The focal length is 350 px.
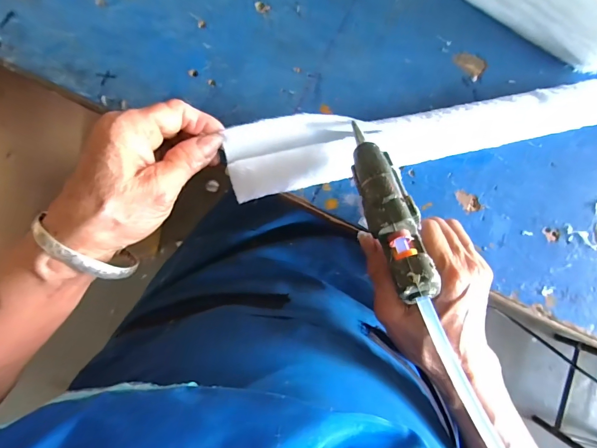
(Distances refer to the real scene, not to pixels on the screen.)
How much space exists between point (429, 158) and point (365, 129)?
0.210 ft

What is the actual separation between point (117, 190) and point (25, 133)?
0.26m

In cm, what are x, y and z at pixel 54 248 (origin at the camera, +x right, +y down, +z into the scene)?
(-13.0, 1.3, 19.7)

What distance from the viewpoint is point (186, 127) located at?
0.765 feet

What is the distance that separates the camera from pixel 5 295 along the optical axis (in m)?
0.20

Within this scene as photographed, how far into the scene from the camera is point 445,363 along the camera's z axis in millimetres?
178

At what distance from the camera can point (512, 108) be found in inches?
10.69

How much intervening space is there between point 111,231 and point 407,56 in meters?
0.26

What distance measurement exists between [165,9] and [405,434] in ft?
1.09

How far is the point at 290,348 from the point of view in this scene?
0.23 meters

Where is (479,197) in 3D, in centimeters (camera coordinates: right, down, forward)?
(15.9, -2.3, 28.9)

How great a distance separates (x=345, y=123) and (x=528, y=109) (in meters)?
0.16

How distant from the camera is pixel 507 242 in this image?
289 millimetres

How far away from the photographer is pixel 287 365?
0.22m

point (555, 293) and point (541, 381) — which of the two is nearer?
point (555, 293)

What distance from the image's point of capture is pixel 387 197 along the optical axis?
0.20 metres

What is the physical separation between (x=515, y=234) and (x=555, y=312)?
79mm

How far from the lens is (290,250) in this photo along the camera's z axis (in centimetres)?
39.2

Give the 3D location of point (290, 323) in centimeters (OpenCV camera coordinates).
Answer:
(-0.5, 7.5, 26.0)

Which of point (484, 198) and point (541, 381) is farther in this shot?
point (541, 381)
